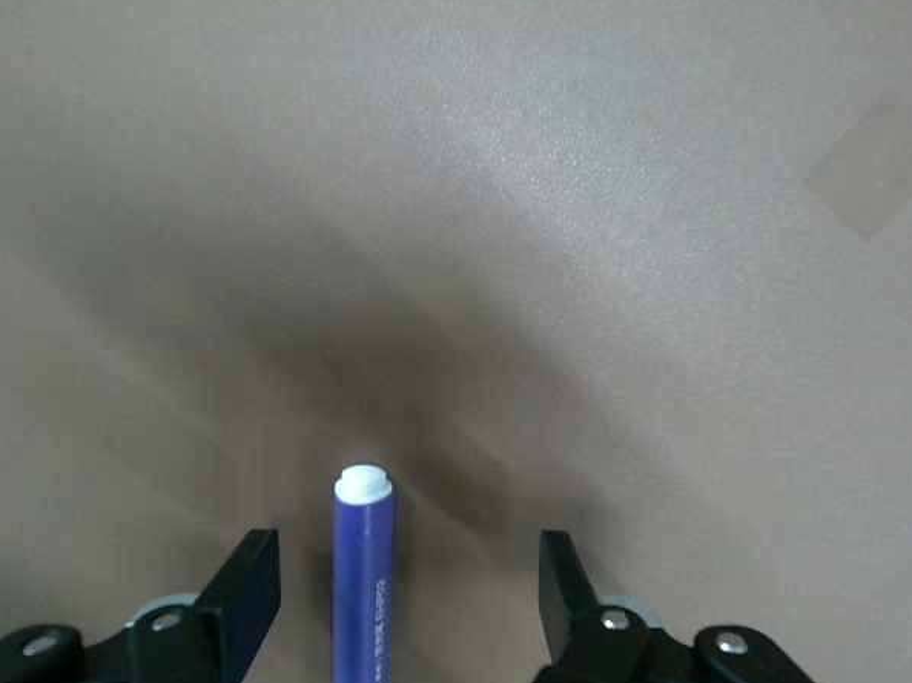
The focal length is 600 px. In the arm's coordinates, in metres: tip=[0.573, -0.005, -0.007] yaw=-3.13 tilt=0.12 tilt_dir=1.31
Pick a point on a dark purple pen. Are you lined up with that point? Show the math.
Dark purple pen: at (364, 587)
Where the gripper would land: (408, 556)
Error right in the picture ≈ -0.009 m
Error up in the picture ≈ 0.001 m
Picture right, in the arm's axes = (cos(yaw), sin(yaw)) = (cos(-3.13), sin(-3.13)) = (-1.000, -0.012)
Picture up, in the arm's axes = (-sin(yaw), cos(yaw)) = (0.012, -1.000)
Move = error right * picture right + error up * picture up = -0.009 * (-1.000, -0.012) + 0.001 * (0.012, -1.000) = (0.009, -0.001) m
New position = tip + move = (0.573, -0.005) + (0.009, -0.001) = (0.582, -0.006) m
Length of the move = sqrt(0.009^2 + (-0.001)^2) = 0.009 m
Lined up (within 0.02 m)? 0.009 < 0.02, so yes
